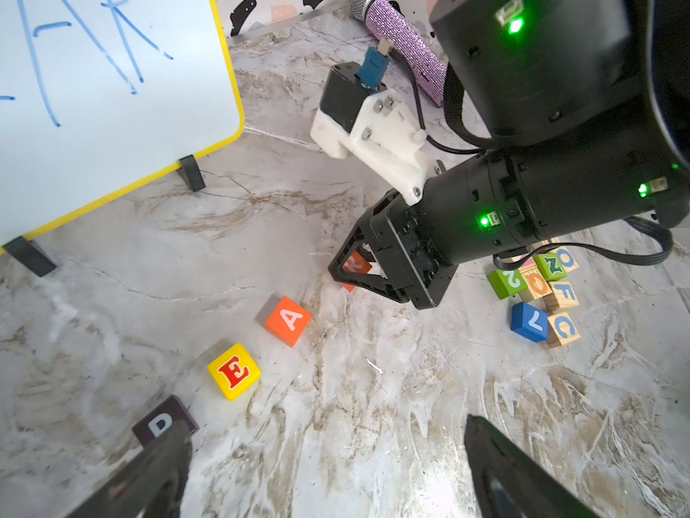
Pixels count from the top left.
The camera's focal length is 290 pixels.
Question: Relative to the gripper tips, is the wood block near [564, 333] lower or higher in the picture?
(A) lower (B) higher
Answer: (B)

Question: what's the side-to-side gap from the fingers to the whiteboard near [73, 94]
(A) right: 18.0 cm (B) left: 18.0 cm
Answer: (B)

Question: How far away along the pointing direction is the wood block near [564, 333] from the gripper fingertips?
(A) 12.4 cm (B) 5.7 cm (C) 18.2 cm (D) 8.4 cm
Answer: (C)

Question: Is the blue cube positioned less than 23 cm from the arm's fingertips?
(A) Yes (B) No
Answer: (B)

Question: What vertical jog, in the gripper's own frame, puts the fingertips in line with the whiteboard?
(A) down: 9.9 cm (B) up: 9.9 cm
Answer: (B)

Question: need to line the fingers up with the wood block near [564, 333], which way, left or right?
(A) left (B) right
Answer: (B)

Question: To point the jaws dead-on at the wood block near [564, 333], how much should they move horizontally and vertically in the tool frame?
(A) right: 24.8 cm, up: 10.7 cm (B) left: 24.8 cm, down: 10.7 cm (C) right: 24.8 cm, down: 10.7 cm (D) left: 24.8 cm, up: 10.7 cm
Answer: (C)

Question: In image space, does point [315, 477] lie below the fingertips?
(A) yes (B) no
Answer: (A)

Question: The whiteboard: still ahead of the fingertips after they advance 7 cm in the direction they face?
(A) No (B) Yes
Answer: (B)

